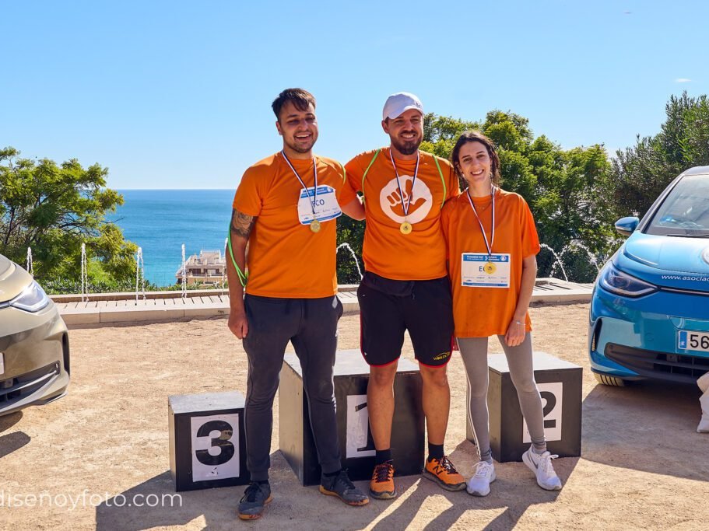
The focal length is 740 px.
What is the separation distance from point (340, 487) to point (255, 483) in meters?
0.43

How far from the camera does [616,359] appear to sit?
5172 millimetres

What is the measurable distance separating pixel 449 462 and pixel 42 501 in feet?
7.00

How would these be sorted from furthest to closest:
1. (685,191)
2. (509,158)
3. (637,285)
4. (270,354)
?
(509,158) > (685,191) > (637,285) > (270,354)

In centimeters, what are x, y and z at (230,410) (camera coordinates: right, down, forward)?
(-65, 77, 395)

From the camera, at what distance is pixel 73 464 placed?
14.4 ft

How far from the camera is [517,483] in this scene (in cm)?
403

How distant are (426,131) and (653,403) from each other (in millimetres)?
29086

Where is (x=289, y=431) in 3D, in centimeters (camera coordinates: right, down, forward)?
(-38, 95, 429)

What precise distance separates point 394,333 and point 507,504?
40.8 inches

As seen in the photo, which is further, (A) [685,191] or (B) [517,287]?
(A) [685,191]

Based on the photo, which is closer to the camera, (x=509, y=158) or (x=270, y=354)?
(x=270, y=354)

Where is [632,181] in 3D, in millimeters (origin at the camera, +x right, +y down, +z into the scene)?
(8244, -2494, 21938)

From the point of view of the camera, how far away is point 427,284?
12.5 ft

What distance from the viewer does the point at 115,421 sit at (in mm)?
5166

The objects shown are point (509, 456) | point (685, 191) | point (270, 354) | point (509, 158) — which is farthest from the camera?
point (509, 158)

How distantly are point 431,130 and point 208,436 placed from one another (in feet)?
100

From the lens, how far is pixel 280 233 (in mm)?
3642

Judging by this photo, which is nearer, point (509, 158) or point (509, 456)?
point (509, 456)

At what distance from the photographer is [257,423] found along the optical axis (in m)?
3.75

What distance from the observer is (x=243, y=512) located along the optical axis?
11.7 ft

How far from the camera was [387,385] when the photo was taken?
3.94 metres

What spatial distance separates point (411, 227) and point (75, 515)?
2.17 meters
